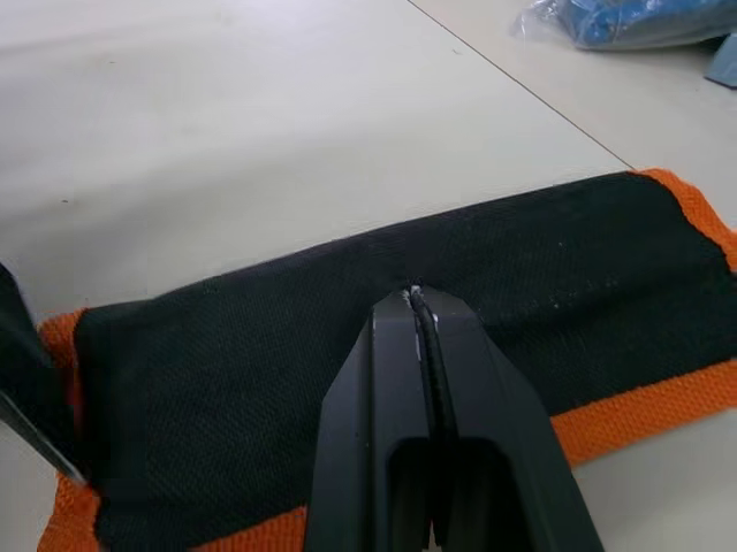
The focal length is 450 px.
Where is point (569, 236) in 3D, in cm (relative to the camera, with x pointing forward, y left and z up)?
(11.9, -5.4, 1.0)

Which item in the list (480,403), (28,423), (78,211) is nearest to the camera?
(480,403)

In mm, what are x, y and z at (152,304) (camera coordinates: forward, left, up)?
(110, 53, -8)

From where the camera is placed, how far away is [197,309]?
10.9 centimetres

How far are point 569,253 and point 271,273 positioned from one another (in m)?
0.08

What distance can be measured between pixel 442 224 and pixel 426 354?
0.210 ft

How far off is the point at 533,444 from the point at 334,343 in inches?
2.02

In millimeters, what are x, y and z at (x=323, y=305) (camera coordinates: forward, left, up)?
(108, 11, -8)

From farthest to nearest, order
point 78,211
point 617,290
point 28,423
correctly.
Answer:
point 78,211 > point 617,290 > point 28,423

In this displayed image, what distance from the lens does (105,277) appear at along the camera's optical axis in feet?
0.39

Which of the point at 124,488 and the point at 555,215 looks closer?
the point at 124,488

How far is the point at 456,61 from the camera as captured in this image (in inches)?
8.72

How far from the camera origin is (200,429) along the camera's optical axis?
89 mm

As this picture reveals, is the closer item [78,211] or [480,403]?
[480,403]

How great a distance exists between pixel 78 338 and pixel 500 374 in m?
0.09

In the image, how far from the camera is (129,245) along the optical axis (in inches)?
5.08

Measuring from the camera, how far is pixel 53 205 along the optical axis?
0.14 metres

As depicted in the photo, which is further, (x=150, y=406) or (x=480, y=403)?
(x=150, y=406)

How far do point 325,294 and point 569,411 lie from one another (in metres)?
0.06

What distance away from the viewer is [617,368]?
102 millimetres

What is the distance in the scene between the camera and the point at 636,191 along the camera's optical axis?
0.430ft

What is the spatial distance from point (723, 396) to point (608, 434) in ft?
0.09

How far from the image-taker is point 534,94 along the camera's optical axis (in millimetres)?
205
